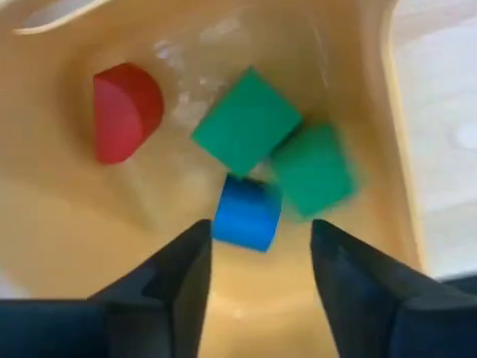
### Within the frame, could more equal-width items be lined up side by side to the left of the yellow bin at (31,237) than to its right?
no

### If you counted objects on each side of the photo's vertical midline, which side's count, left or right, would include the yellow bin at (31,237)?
left

